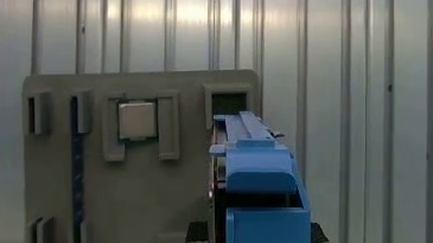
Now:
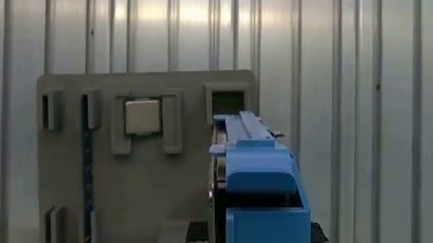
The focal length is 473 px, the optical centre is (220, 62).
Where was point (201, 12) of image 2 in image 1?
[200, 8]
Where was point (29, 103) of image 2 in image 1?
[15, 106]
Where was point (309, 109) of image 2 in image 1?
[316, 112]
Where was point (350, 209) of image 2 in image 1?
[360, 219]
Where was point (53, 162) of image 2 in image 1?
[41, 170]
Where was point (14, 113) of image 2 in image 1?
out of view
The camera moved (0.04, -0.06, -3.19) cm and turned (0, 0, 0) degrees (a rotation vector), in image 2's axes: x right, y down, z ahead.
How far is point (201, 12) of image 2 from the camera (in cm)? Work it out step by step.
In image 1: (200, 8)
Lens distortion: small
Corrected for the turn = (200, 8) rotated by (0, 0, 0) degrees = (200, 8)
Disparity in y = 8 - 12 = -4 px, too small to triangulate
Depth by eye ≈ 45.9 cm
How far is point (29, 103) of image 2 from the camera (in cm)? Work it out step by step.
In image 1: (15, 106)
Lens distortion: small
Corrected for the turn = (15, 106) rotated by (0, 0, 0) degrees = (15, 106)
Disparity in x = 15 - 29 = -14 px
Pixels from centre = 15 - 220 = -205 px
Depth = (focal length × move right - pixels from centre × move ahead) / disparity = (473 × 0.04 - (-205) × (-3.19)) / (-14) = (18.92 - 653.95) / (-14) = -635.03 / (-14) = 45.4 cm
